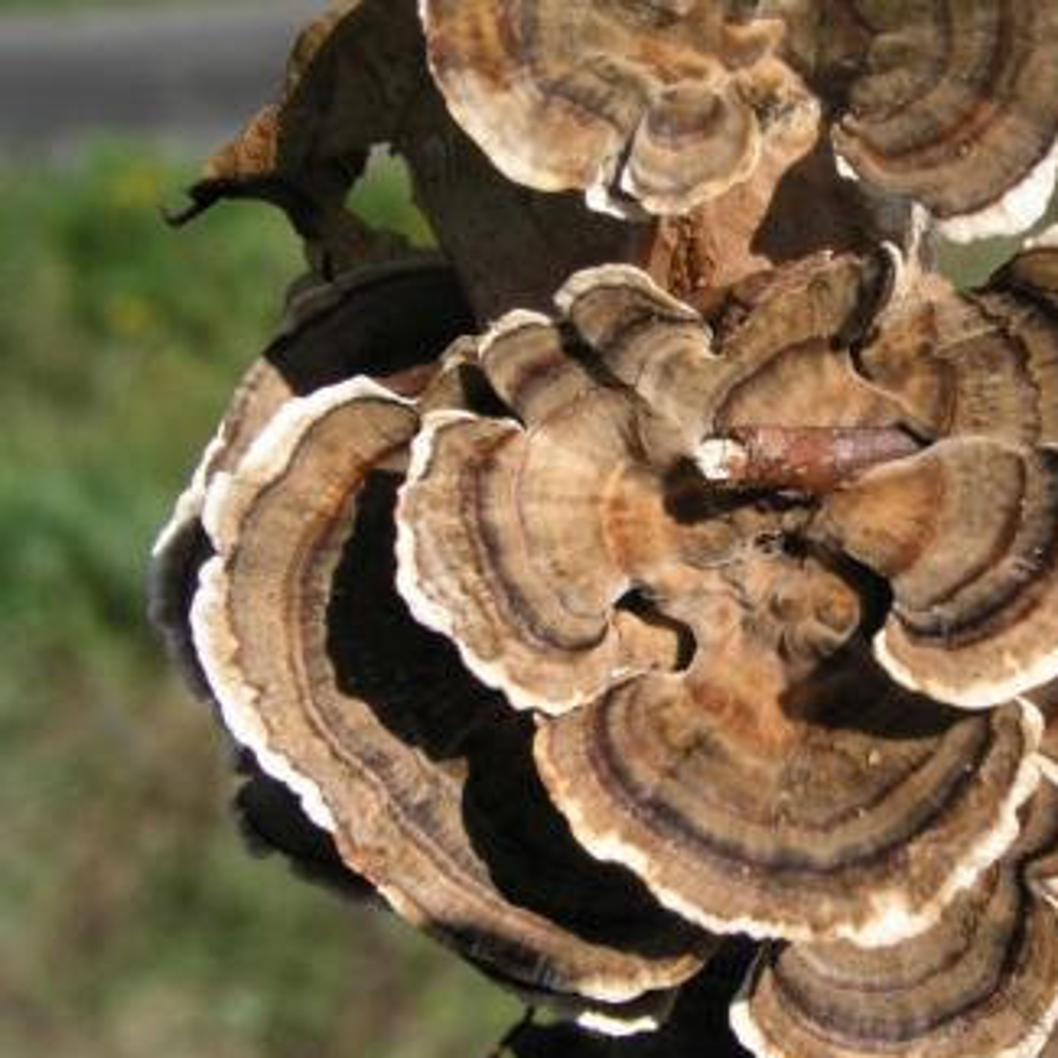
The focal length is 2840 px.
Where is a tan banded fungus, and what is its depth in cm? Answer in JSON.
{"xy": [398, 717], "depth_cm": 26.6}
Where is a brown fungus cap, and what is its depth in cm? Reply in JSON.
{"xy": [786, 577], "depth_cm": 25.6}
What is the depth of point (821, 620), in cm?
25.7
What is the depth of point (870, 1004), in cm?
26.5
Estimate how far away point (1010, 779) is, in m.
0.255
